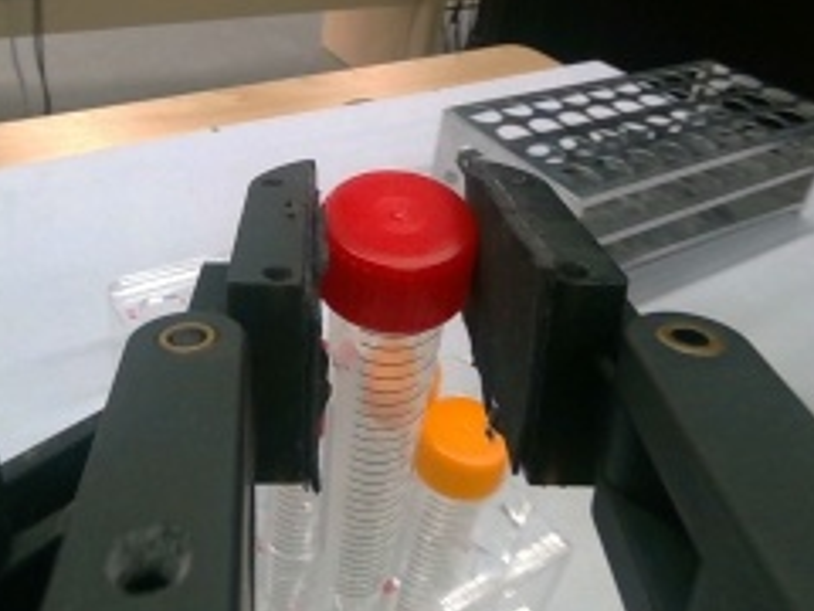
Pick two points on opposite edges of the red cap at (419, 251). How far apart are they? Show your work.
True size ≈ 1.9 cm
Endpoints: (332, 248), (474, 254)
Size in the image = sqrt((474 - 332)^2 + (254 - 248)^2) = 142 px
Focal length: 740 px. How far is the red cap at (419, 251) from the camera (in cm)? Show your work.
Depth = focal length * true size / size in the image = 740 * 1.9 / 142 = 9.9 cm
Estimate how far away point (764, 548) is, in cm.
4.6
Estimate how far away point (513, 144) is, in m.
0.383
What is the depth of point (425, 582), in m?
0.179
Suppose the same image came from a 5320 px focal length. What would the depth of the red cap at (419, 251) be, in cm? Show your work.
Depth = focal length * true size / size in the image = 5320 * 1.9 / 142 = 71.2 cm
